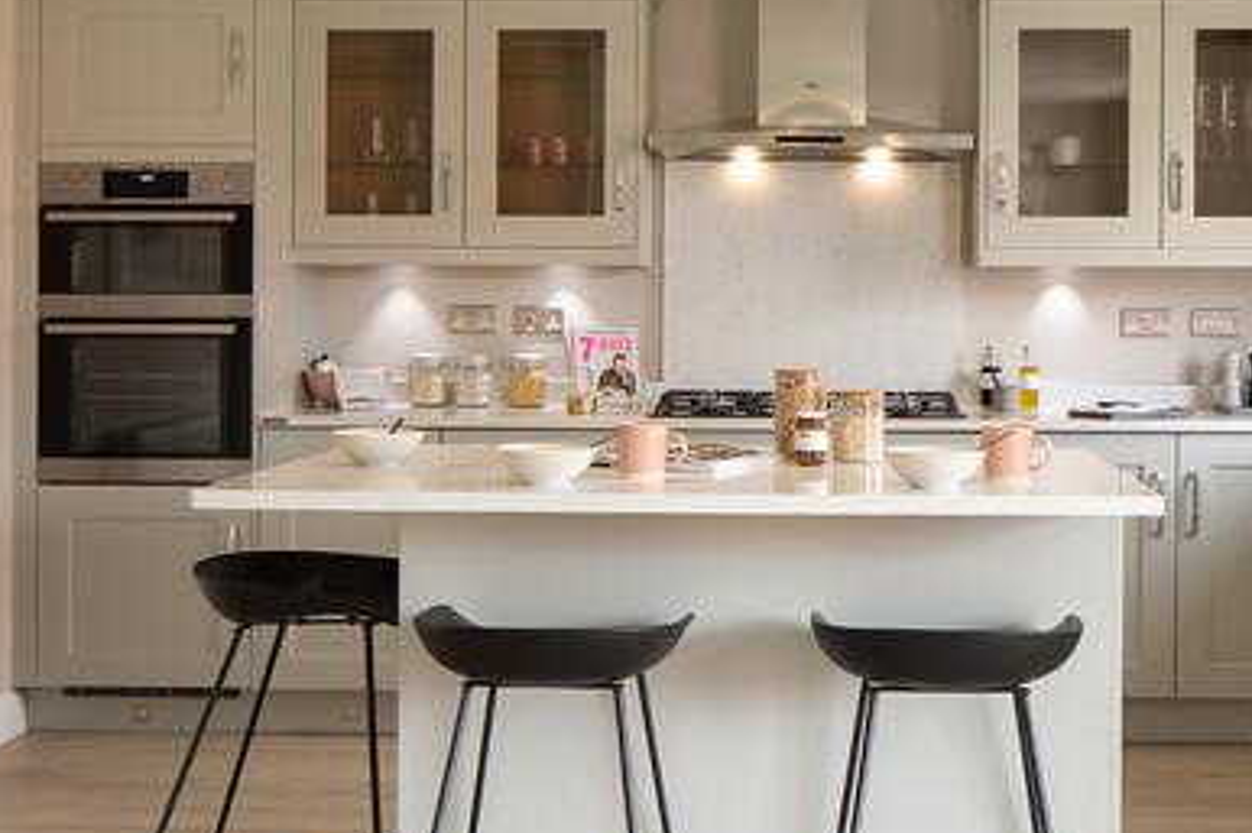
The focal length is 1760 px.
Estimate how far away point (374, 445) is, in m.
3.13
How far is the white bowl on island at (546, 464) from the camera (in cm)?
291.8
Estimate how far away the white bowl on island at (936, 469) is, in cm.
290.0
